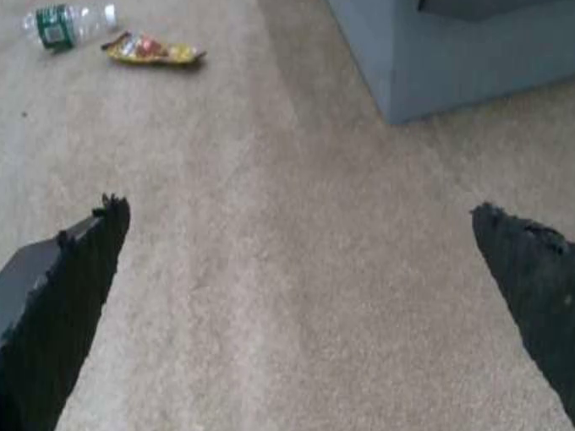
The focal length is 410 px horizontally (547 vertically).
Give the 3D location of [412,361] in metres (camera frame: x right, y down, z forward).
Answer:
(0.114, 0.101, 0.384)

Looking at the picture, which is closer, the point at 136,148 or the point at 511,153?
the point at 511,153

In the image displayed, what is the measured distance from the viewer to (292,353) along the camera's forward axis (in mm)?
401

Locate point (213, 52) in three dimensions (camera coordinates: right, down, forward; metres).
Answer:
(-0.133, -0.218, 0.731)

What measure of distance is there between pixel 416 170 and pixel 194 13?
0.534m

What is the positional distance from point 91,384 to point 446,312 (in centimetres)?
35.6

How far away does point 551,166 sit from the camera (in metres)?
0.489

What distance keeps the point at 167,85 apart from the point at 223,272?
33.9 cm

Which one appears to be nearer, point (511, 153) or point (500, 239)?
point (500, 239)

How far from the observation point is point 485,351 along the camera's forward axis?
381 millimetres

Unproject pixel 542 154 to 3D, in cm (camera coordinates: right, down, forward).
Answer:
(30.4, -5.5, 50.2)

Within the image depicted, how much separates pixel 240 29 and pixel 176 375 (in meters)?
0.524

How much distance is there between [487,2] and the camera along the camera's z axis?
0.418 m

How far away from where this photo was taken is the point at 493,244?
0.117 meters

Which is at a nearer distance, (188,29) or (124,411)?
(124,411)

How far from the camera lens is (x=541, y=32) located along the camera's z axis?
0.503 m

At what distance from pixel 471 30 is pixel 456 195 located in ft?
0.472

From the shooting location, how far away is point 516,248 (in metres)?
0.107

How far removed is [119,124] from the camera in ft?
2.123

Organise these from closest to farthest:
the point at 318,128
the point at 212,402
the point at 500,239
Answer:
1. the point at 500,239
2. the point at 212,402
3. the point at 318,128

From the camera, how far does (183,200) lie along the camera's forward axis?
1.754ft

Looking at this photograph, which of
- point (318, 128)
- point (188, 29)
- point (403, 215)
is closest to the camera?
point (403, 215)

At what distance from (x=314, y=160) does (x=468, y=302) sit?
0.747 feet
